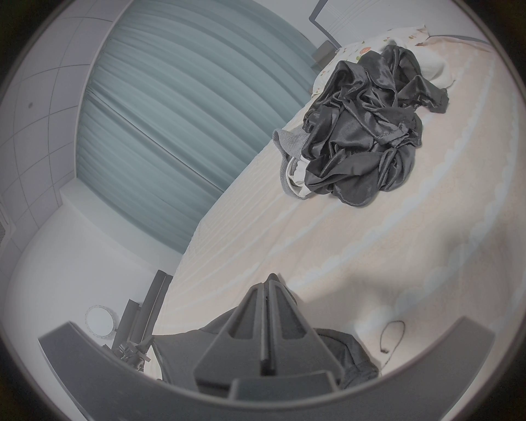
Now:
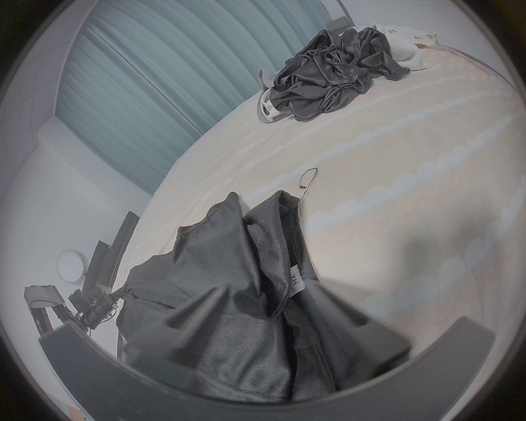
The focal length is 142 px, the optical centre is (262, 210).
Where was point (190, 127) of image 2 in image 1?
[209, 186]
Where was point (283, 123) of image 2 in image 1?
[326, 205]
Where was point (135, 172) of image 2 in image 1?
[162, 232]
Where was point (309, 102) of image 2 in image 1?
[360, 180]
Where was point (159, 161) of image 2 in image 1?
[183, 220]
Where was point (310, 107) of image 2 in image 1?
[364, 187]
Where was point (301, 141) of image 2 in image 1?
[367, 255]
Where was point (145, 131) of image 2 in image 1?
[166, 193]
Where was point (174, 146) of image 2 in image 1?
[196, 206]
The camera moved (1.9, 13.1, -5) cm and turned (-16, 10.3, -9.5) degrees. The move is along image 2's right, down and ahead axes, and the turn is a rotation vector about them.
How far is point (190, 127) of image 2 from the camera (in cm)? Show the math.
Same point in image 1: (209, 186)
Lens distortion: too large to triangulate
Estimated depth ≈ 135.7 cm
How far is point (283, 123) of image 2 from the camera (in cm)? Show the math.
Same point in image 1: (326, 205)
Lens distortion: too large to triangulate
Estimated depth ≈ 27.2 cm
